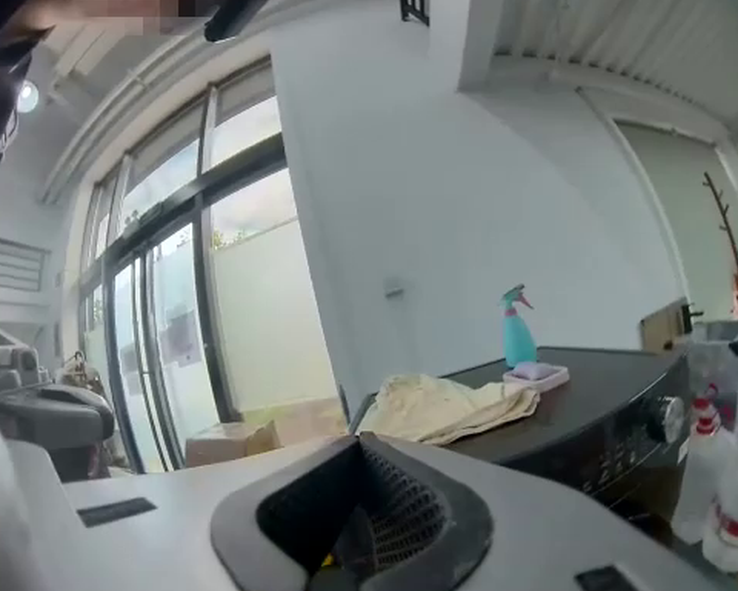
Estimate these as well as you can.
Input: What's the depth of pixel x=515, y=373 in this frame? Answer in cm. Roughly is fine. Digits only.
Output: 40
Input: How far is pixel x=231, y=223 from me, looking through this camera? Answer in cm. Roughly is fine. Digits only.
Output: 165
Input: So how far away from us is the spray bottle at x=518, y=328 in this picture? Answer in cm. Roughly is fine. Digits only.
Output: 52
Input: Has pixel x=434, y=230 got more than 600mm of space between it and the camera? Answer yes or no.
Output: Yes
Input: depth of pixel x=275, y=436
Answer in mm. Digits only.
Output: 1096
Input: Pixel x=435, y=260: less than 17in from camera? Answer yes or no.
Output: No
